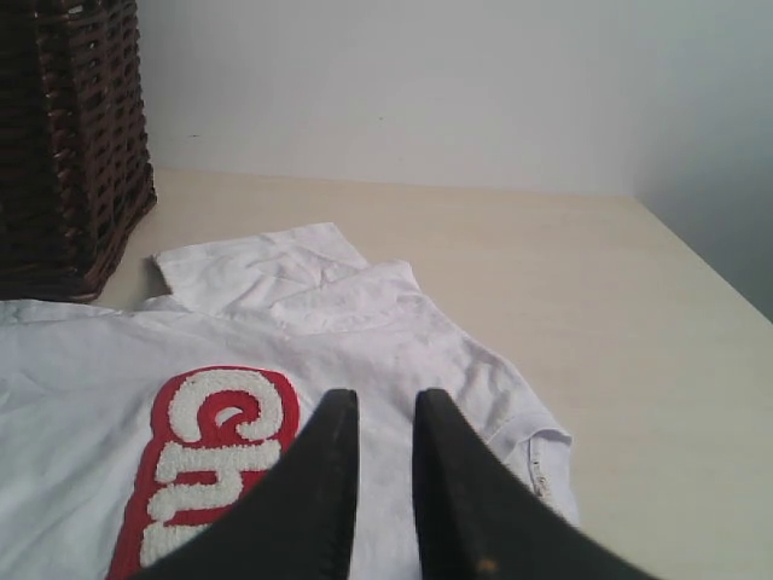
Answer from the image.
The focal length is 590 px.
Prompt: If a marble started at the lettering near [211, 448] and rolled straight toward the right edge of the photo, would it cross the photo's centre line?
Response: yes

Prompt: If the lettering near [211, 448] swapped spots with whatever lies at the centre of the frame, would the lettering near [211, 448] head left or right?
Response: right

